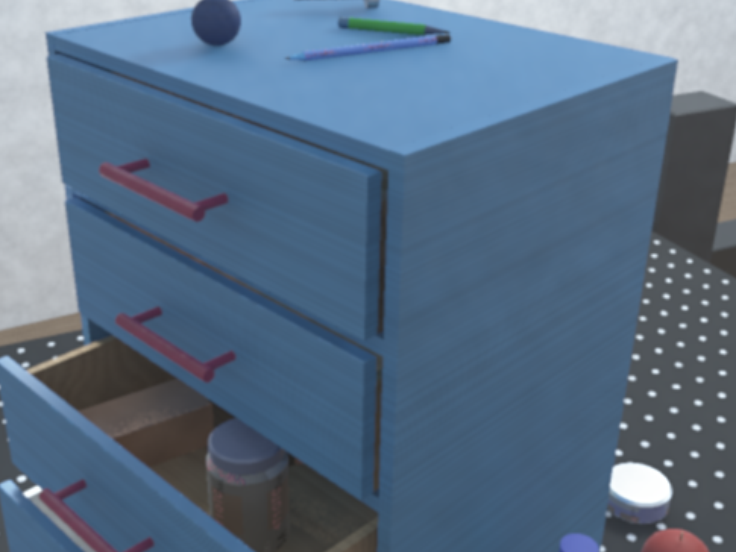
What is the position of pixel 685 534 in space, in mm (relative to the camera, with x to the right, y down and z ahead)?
(364, 297, 1133)

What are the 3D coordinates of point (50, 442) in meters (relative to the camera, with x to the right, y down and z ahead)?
(-0.267, 0.140, 0.823)

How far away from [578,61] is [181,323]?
0.374m

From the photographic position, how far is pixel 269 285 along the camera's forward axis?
0.674 m

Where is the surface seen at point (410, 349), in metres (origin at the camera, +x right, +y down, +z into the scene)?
(0.027, 0.047, 0.627)

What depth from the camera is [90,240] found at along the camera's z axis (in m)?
0.842

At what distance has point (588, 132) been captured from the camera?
698mm

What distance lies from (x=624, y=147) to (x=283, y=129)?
277mm

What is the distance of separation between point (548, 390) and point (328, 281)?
0.252 meters

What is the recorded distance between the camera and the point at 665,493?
125.3cm

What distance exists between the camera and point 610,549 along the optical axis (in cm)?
121.1

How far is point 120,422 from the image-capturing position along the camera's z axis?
888mm

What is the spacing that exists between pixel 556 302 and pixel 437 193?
19.9 cm

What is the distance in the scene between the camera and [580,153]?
2.298ft

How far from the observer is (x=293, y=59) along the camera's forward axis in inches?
29.23

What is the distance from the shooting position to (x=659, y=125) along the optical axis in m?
0.775
